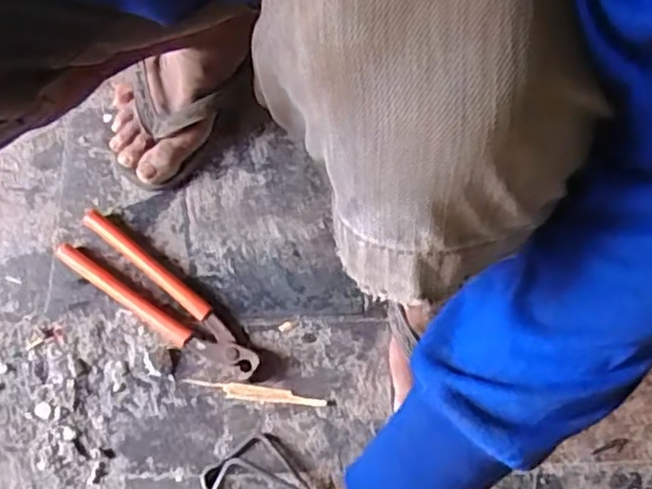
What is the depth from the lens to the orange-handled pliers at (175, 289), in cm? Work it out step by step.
Edges: (83, 220), (260, 362)
Real size parallel to the image plane ~ 21.0 cm
Apparent size = sqrt((260 - 83)**2 + (362 - 220)**2) = 227 px
Focal length ~ 700 px
Depth = focal length * real size / apparent size = 700 * 21.0 / 227 = 64.8 cm
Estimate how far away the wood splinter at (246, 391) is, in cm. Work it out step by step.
Edges: (183, 381), (327, 405)
Real size parallel to the image plane ~ 13.0 cm
Apparent size = sqrt((327 - 183)**2 + (405 - 381)**2) = 146 px
Depth = focal length * real size / apparent size = 700 * 13.0 / 146 = 62.3 cm
